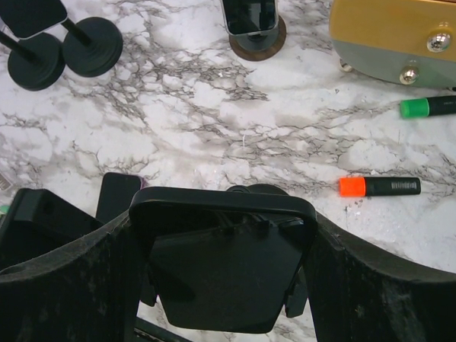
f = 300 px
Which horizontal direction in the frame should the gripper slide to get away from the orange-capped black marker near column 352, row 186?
Left
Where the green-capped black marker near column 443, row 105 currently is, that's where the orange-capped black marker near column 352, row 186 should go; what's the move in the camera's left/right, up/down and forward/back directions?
Right: 12.7 centimetres, up: 11.3 centimetres, back: 0.2 centimetres
